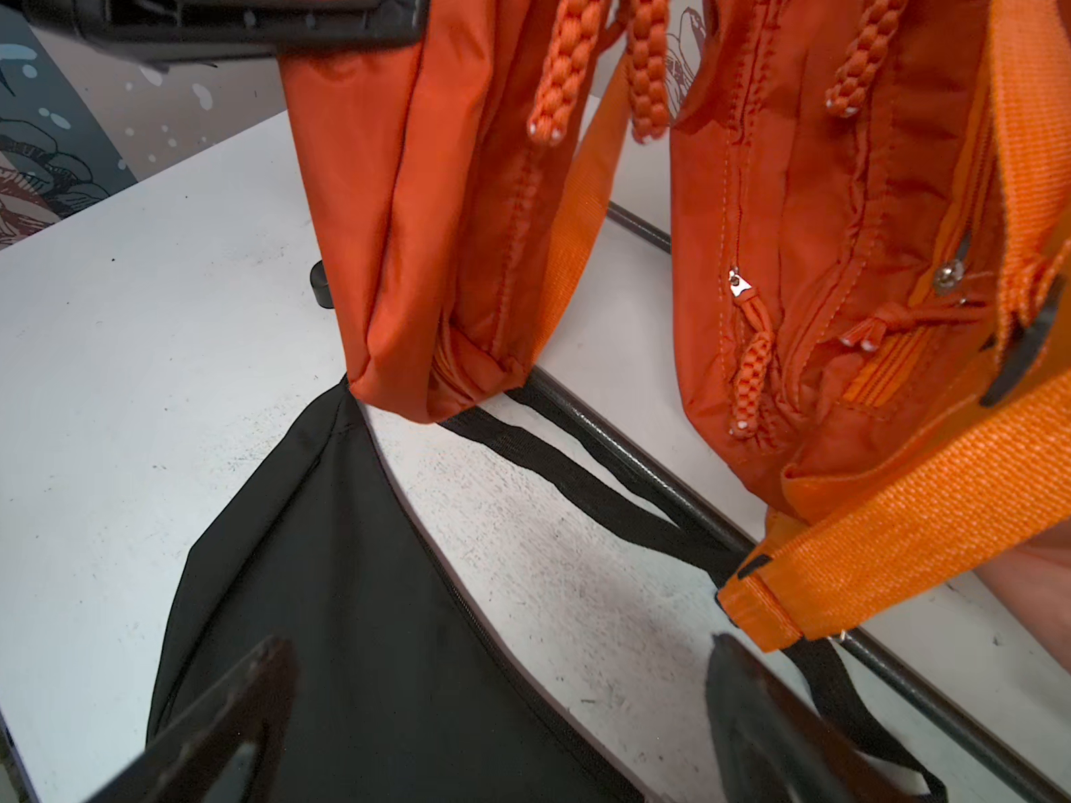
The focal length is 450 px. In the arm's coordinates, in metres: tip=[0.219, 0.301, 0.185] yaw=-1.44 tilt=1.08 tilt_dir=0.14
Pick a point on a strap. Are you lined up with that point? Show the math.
Strap: at (679, 540)
Spot straight below the gripper: (505, 707)
Offset right in the picture ≈ 0.103 m
Offset up in the picture ≈ 0.079 m
Picture right, in the arm's axes = (cos(yaw), sin(yaw)) = (cos(-1.44), sin(-1.44)) = (0.130, -0.991)
Picture up, in the arm's axes = (-sin(yaw), cos(yaw)) = (0.991, 0.130)
Move = offset right × picture right + offset up × picture up = 0.103 × (0.130, -0.991) + 0.079 × (0.991, 0.130) = (0.092, -0.092) m
Goal = tip + move = (0.219, 0.301) + (0.092, -0.092) = (0.311, 0.209) m
Length of the move = √(0.092² + (-0.092)²) = 0.130 m
Lined up (within 0.02 m)? 0.130 ≥ 0.02, so no
